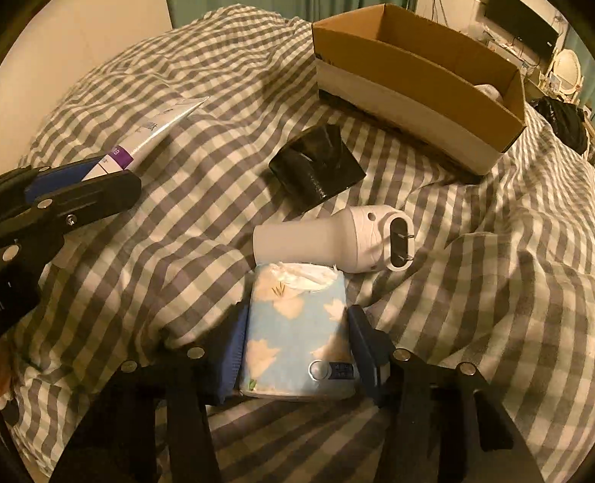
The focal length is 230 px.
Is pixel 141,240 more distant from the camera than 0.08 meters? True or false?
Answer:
true
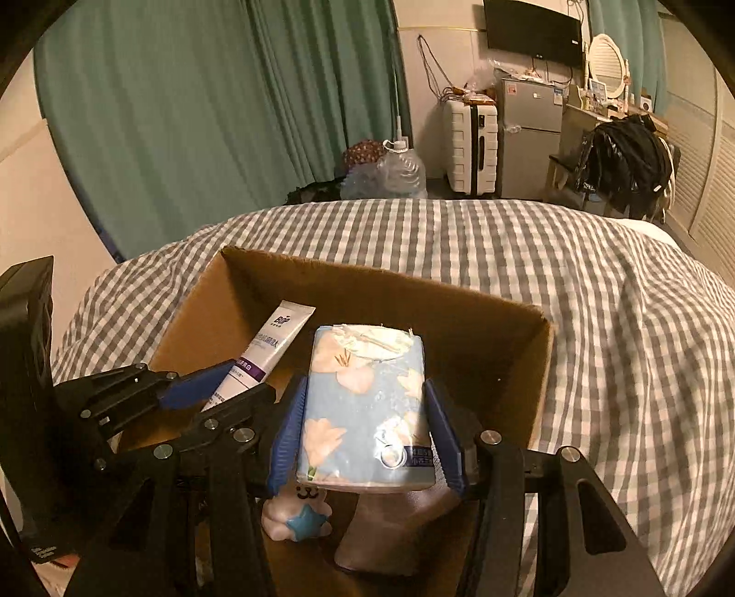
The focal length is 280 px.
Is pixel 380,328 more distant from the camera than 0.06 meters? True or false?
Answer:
true
